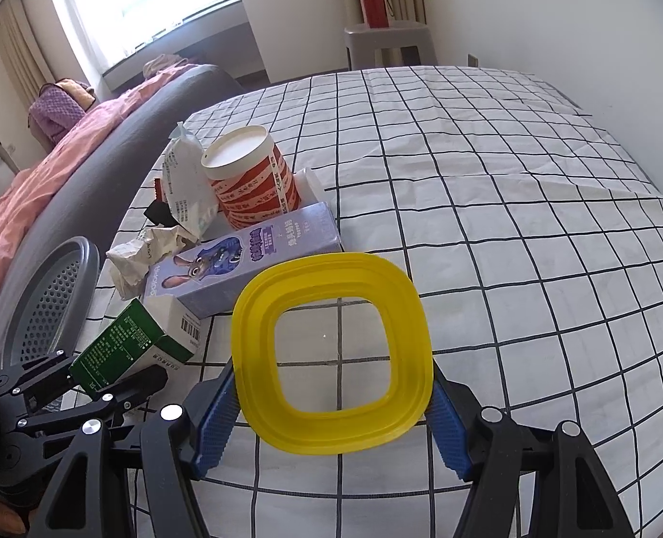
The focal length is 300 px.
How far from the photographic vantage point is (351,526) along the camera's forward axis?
106mm

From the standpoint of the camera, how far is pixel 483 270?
18.0 cm

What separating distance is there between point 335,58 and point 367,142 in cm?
180.0

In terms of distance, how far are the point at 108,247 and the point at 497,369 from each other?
2.149 feet

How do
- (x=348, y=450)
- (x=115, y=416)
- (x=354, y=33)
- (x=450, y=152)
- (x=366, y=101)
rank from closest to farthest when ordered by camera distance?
(x=348, y=450), (x=115, y=416), (x=450, y=152), (x=366, y=101), (x=354, y=33)

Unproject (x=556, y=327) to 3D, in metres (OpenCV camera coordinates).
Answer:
(0.142, 0.035, 0.144)

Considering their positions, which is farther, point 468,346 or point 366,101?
point 366,101

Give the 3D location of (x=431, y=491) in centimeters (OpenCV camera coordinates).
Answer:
(5.0, 11.0, 11.0)

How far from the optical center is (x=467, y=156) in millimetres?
252

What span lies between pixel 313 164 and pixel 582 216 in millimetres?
265

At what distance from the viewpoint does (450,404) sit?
0.255 feet

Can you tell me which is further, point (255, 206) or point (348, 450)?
point (255, 206)

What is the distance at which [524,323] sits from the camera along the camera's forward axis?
152 millimetres

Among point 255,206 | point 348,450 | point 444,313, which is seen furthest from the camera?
point 255,206

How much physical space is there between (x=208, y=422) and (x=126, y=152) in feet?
2.396

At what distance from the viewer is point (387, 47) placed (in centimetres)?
74.8

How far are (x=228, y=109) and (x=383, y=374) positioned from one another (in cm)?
52.0

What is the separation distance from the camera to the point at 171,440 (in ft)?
0.195

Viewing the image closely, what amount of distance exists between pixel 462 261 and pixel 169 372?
0.214 metres

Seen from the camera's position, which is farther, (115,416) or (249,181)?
(249,181)

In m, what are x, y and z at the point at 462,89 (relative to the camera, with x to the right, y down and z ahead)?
(0.199, -0.277, 0.359)

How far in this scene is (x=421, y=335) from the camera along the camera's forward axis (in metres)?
0.096

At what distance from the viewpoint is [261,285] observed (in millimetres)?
104
